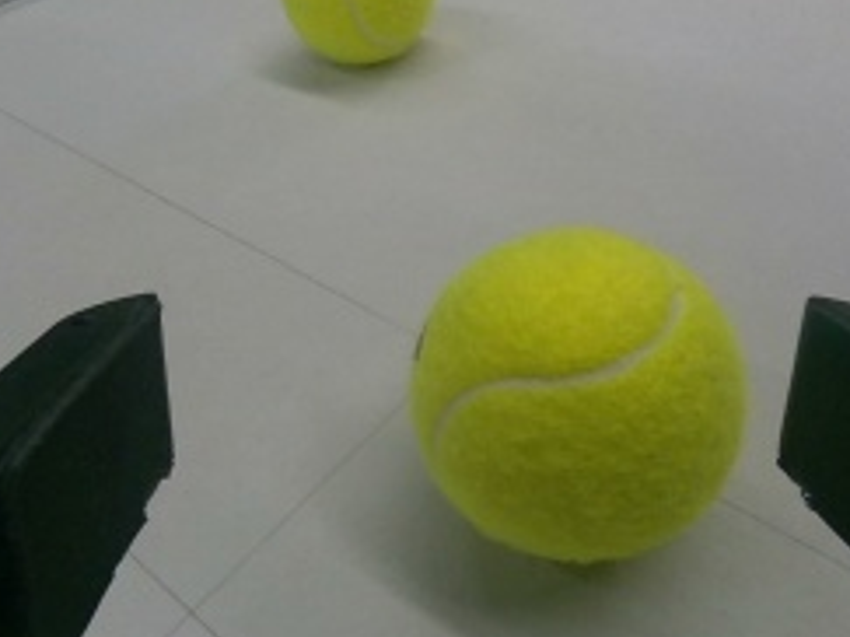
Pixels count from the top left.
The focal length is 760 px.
Judging by the image, how wide do you think the tennis ball at (578, 379) is?
[1] 60 mm
[2] 91 mm
1
how far away is the tennis ball at (578, 379) from the camera in this shot
[1] 62 mm
[2] 265 mm
[3] 30 mm
[4] 128 mm
4
